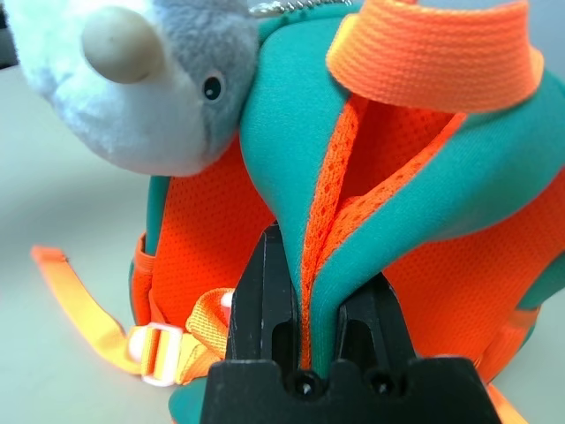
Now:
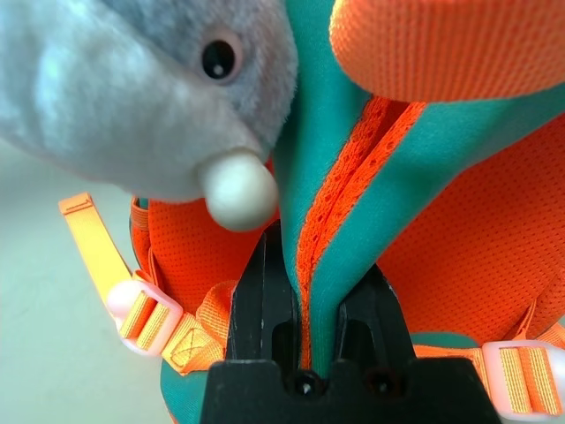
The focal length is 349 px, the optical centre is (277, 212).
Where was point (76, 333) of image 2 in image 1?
out of view
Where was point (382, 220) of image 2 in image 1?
moved
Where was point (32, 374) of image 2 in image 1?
out of view
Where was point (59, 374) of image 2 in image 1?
out of view
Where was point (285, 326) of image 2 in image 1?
on the gripper
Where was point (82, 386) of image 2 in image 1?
out of view
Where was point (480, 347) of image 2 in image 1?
out of view
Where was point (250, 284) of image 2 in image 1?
on the gripper
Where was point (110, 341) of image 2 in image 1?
out of view
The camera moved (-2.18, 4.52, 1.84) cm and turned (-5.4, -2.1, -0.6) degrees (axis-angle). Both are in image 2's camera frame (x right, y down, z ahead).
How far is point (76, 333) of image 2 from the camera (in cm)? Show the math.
In image 1: out of view, so can't triangulate
Depth ≈ 23.5 cm
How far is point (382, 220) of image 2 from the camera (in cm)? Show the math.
In image 1: it moved, so can't triangulate
Depth ≈ 7.6 cm
